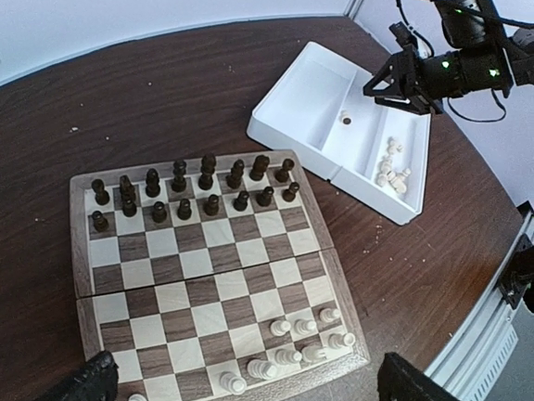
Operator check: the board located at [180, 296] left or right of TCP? For the board located at [180, 296], it's left.
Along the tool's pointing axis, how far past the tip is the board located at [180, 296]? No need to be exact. Something like 17 cm.
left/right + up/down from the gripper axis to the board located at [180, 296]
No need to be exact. Shift 7 cm to the left and 11 cm down.
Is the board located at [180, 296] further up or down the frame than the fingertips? The board located at [180, 296] is further up in the frame.
